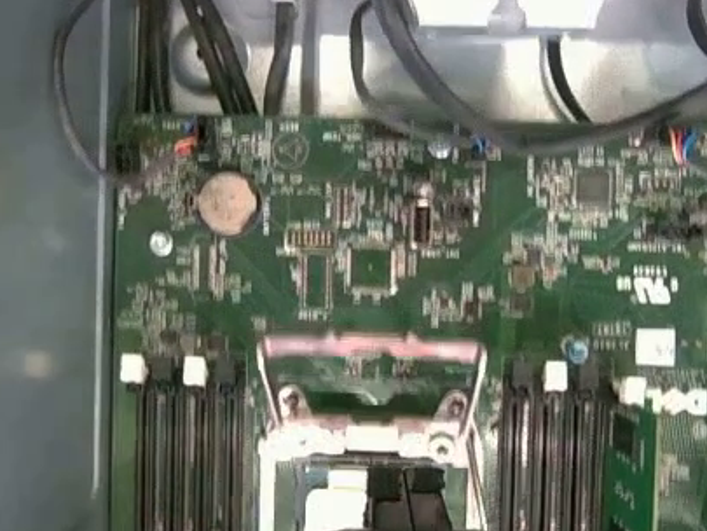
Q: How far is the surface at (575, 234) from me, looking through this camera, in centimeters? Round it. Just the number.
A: 23
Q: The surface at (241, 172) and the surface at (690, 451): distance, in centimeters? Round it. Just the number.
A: 18
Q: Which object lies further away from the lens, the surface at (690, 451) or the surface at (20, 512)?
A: surface at (690, 451)
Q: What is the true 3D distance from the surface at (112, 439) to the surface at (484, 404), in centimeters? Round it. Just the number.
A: 13
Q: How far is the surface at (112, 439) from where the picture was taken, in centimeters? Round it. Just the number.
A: 24
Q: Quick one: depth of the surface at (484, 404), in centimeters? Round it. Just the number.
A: 24
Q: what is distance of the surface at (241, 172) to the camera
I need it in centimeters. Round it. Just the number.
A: 23
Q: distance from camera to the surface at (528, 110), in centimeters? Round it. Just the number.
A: 24
